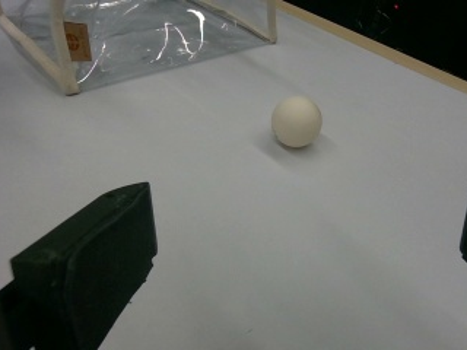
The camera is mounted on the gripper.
how wide is the ball, more than 7.1 centimeters?
Options: Yes | No
Answer:
No
From the camera's point of view, is the bag or the ball farther away?
Options: the ball | the bag
Answer:
the bag
Find the distance between the bag at (132, 28) and the ball at (296, 123).
Options: 106.1 centimeters | 15.0 centimeters | 28.8 centimeters | 55.3 centimeters
Answer:
28.8 centimeters
